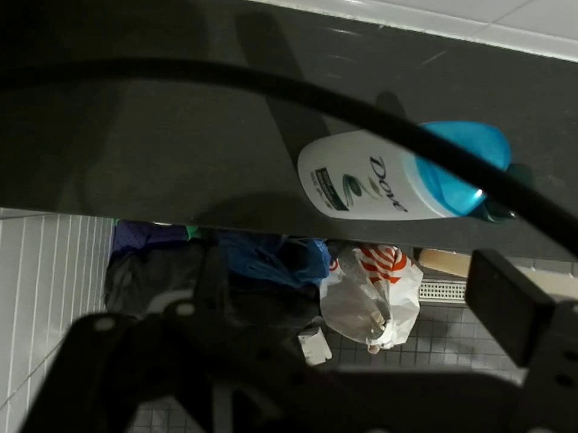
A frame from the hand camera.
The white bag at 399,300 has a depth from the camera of 1388 mm.
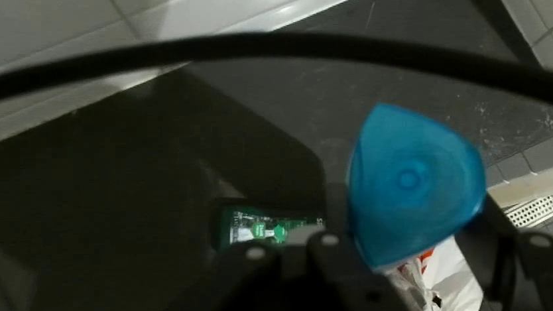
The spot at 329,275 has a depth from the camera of 105 mm.
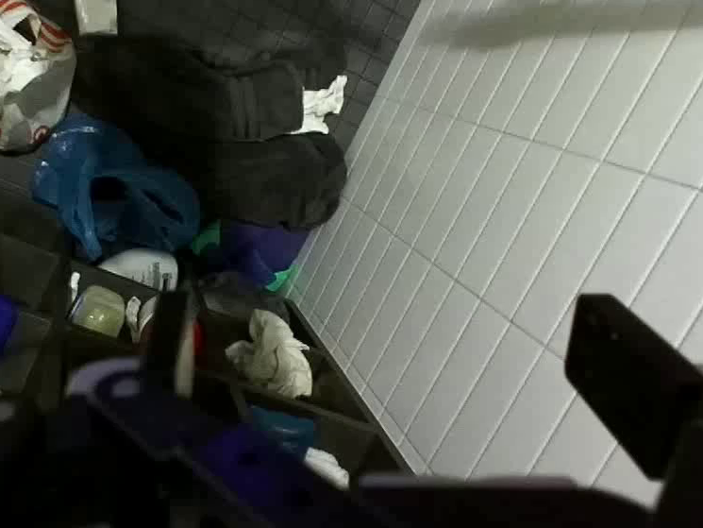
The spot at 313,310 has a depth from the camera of 1502 mm.
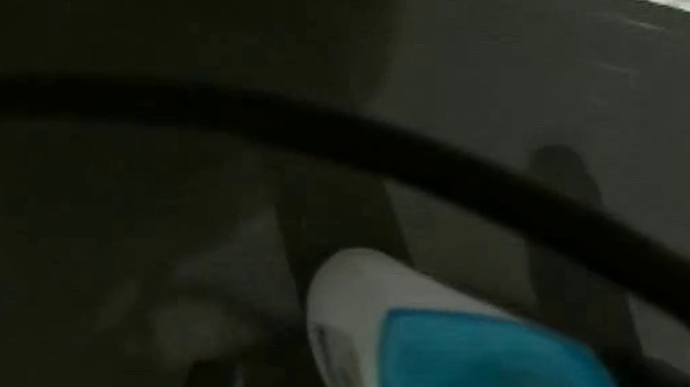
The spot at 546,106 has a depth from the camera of 386 mm.
